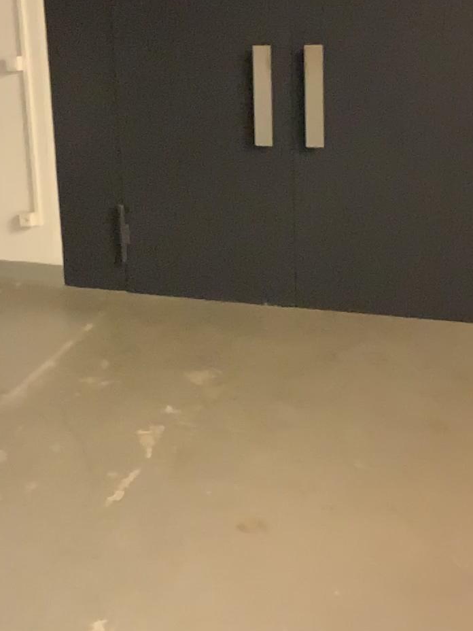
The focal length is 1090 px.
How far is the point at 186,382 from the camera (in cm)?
426

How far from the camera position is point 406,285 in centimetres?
488

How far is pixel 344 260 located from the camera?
16.2 ft

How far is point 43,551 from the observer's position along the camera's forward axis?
3.06 m

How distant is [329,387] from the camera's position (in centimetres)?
417

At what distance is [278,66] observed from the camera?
15.7ft

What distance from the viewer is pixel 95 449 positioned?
12.1 feet

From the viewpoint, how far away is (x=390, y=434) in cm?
376

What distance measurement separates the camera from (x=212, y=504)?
10.8ft
